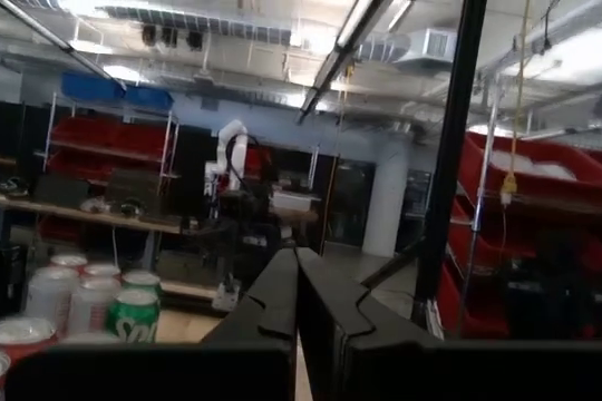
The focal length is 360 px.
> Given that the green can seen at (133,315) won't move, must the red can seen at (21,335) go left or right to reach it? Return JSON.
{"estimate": "right"}
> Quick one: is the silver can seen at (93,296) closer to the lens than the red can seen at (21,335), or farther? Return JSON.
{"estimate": "farther"}
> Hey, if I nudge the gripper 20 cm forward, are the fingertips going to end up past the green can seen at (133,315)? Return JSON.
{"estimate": false}
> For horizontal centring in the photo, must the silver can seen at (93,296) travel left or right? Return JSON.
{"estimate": "right"}
